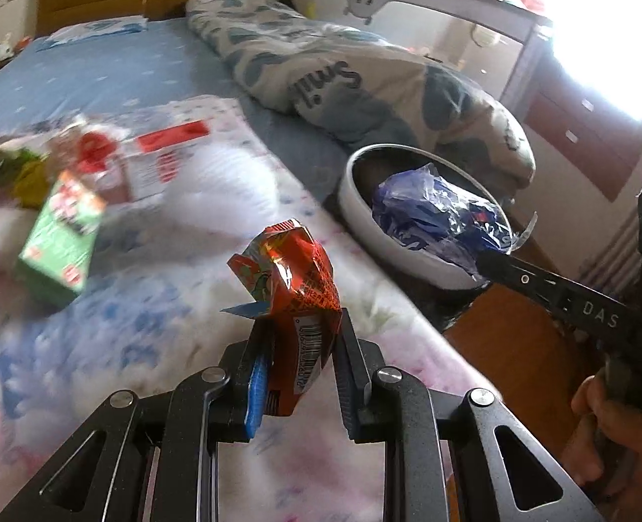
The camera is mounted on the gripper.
farther target (point 542,298, point 458,364) ... Point 458,364
point 221,373 camera depth ... 7.5 centimeters
farther from camera (point 128,401 vs point 265,73) ... Point 265,73
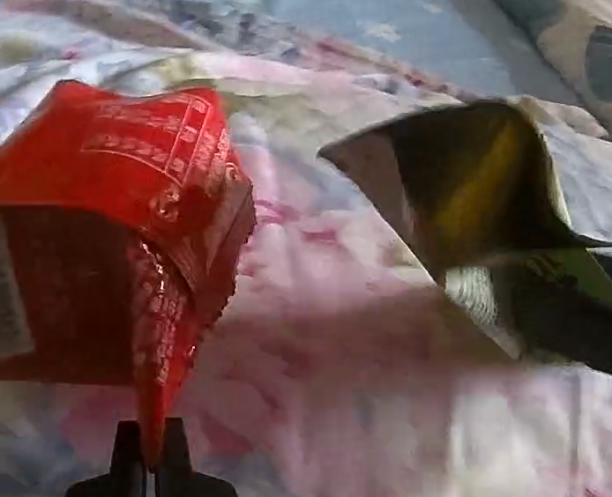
farther target (point 32,232, point 582,263) ... Point 582,263
point 78,394 camera depth ... 13.3 centimeters
farther from camera (point 584,369 vs point 206,55) ... Point 206,55
